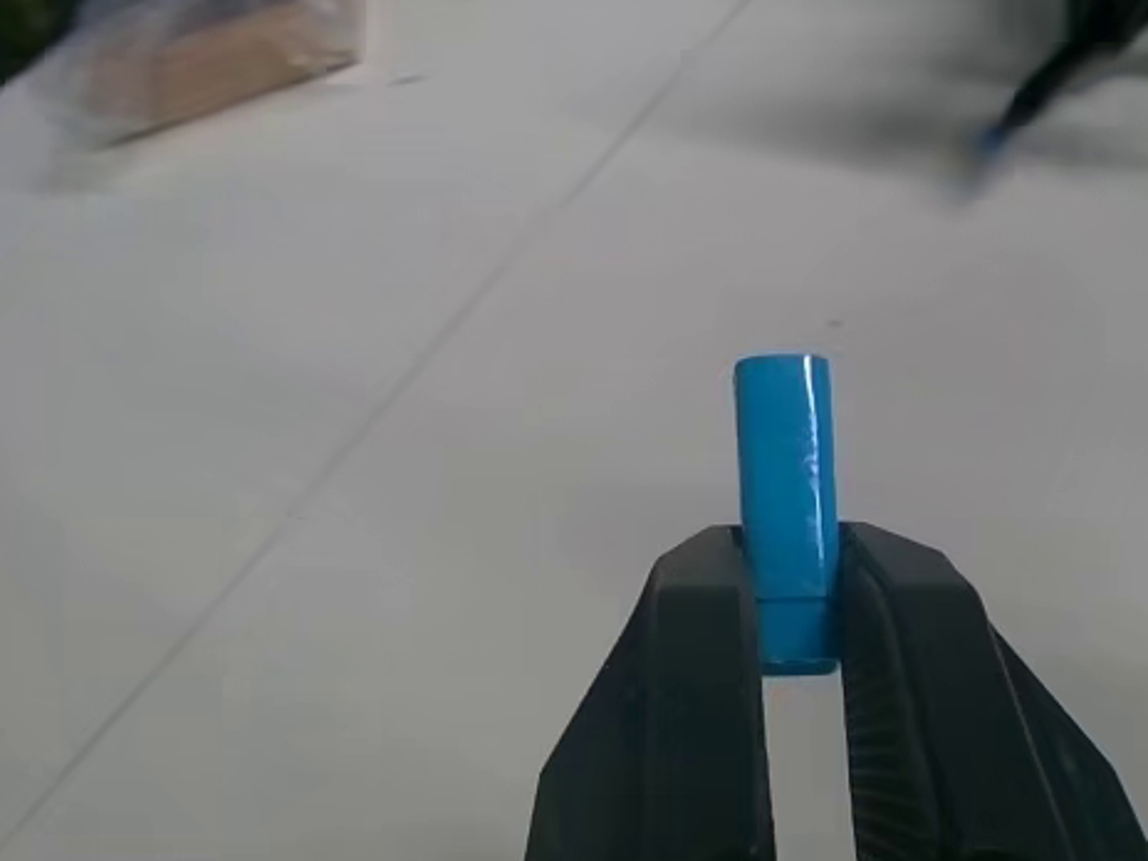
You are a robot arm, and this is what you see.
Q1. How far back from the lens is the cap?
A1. 3.8 inches

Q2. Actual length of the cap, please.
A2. 1.3 inches

